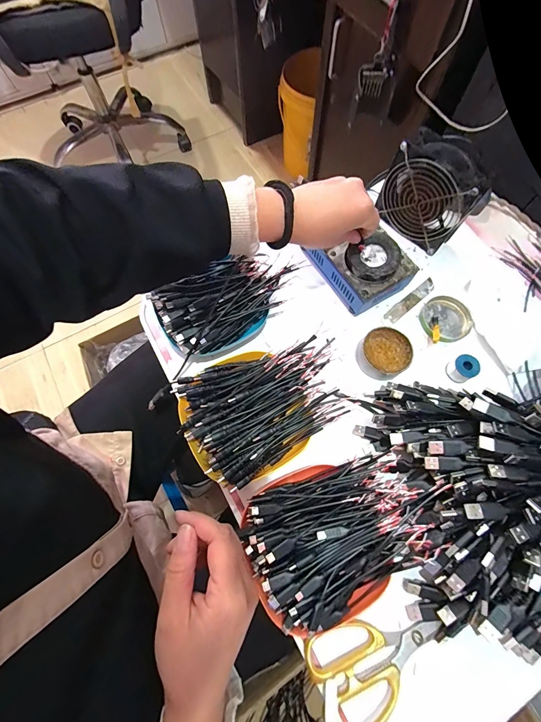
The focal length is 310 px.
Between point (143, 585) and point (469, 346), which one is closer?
point (143, 585)

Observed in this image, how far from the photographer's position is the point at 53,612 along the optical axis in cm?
19.7

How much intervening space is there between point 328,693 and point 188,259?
427mm

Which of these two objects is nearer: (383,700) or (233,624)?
(233,624)

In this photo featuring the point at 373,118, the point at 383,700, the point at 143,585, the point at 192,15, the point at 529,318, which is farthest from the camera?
the point at 192,15

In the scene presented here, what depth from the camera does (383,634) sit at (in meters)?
0.310

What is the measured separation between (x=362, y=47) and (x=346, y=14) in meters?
0.065

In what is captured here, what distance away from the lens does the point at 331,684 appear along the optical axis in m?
0.300

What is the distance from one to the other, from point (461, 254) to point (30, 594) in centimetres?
60.0

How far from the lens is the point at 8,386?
3.069 feet

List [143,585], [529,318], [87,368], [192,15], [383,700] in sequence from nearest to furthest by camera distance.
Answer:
[143,585], [383,700], [529,318], [87,368], [192,15]

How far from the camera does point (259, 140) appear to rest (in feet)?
4.177

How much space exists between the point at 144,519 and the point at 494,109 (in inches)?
30.06

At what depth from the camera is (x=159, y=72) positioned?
141.9 cm

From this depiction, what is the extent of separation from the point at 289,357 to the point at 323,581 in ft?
0.715

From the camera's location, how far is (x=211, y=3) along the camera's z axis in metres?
1.346

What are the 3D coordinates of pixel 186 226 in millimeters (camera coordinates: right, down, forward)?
(-71, -114, 267)

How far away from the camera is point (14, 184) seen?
0.224 m

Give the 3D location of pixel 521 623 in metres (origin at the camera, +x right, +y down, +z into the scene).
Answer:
(0.226, 0.236, 0.283)

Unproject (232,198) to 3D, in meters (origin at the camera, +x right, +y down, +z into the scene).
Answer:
(-0.035, -0.146, 0.284)

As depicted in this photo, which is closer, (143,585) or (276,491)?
(143,585)

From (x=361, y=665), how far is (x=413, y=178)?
55.8 centimetres

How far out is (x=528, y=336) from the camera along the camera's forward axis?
39.4 cm
